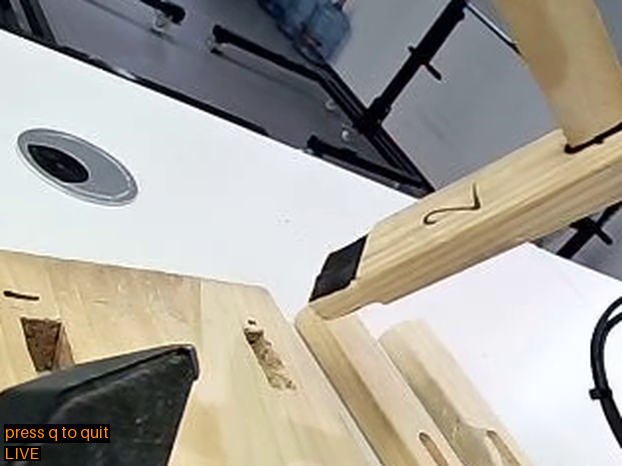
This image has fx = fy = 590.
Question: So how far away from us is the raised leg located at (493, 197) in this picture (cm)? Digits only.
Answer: 22.5

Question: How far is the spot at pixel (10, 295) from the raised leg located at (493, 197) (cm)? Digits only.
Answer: 17.2

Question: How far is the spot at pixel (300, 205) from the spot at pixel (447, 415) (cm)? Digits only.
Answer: 21.6

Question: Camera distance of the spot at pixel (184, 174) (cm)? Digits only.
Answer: 42.0

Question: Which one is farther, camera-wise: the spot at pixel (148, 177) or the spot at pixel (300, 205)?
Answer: spot at pixel (300, 205)

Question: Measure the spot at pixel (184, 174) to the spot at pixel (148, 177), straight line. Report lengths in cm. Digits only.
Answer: 3.3

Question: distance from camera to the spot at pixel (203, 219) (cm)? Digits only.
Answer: 39.0

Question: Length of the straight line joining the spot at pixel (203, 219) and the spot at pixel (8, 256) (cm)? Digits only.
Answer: 15.7

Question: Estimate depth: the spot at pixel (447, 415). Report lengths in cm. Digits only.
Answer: 33.6

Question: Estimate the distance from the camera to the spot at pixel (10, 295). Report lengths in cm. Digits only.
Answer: 22.5

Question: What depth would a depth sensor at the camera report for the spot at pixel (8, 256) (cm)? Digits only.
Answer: 23.9

